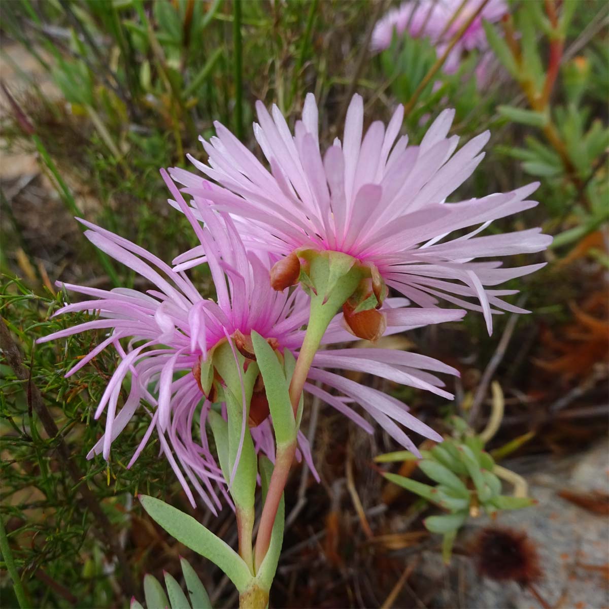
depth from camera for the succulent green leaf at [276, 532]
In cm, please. around 10.2 centimetres
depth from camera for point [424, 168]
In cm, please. around 9.2 centimetres
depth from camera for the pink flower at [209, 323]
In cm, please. around 10.3 centimetres
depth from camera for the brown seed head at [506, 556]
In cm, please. around 14.7 centimetres
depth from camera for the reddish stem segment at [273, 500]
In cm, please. around 9.7 centimetres
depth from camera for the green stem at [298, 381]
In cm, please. around 9.9 centimetres
